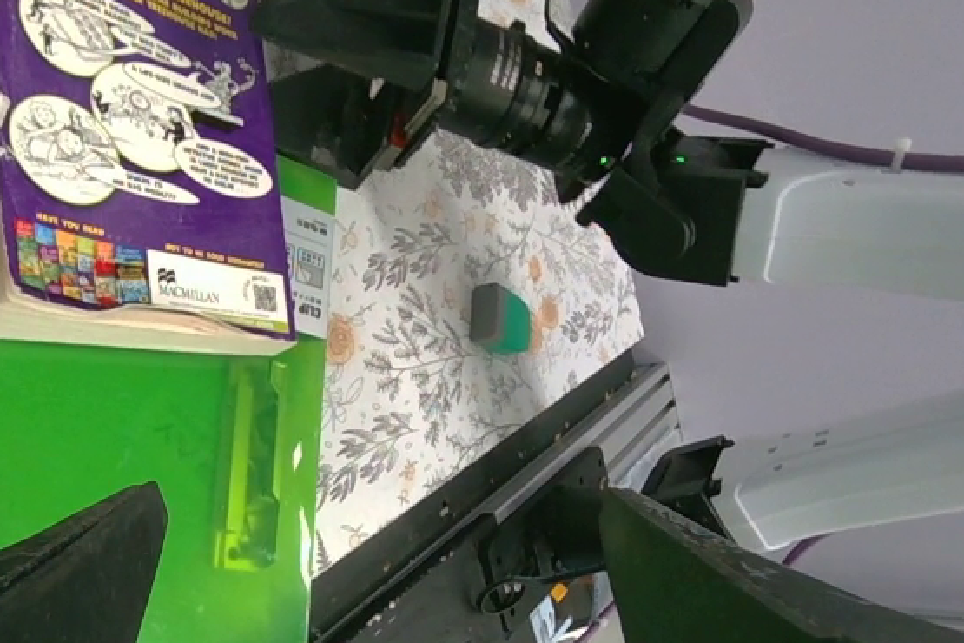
(1) Should an alarm that triggers when the book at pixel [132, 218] is left of the gripper in the camera view stay silent?
Solution: no
(2) If a hook dragged the book horizontally until it lined up with the picture's centre, would it move left or right?
Solution: right
(3) With pixel columns counted from the left edge, is the centre column minus the green folder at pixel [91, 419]'s column negative or positive?
Solution: positive
(4) Suppose the green folder and a cup placed at the exact middle of the image trade positions. Which way does the cup travel, right or left?
Solution: left
